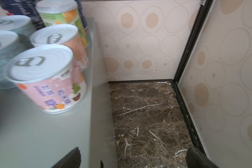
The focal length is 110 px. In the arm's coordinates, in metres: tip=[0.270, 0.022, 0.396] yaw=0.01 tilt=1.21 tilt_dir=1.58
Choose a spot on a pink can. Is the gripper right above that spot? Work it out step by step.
Pink can: at (48, 79)
Going straight down, the gripper lands at: (133, 164)
Offset right in the picture ~ -0.095 m
Offset up in the picture ~ 0.068 m
Picture right, in the arm's axes = (cos(yaw), sin(yaw)) = (cos(0.01), sin(0.01)) = (1.000, 0.010)
Picture up, in the arm's axes = (-sin(yaw), cos(yaw)) = (-0.010, 1.000)
Move = offset right * picture right + offset up * picture up = -0.095 * (1.000, 0.010) + 0.068 * (-0.010, 1.000) = (-0.096, 0.067) m
Goal = tip + move = (0.270, 0.022) + (-0.096, 0.067) = (0.174, 0.089) m
Length of the move = sqrt((-0.096)**2 + 0.067**2) = 0.117 m
Lined up (within 0.02 m)? 0.117 >= 0.02, so no
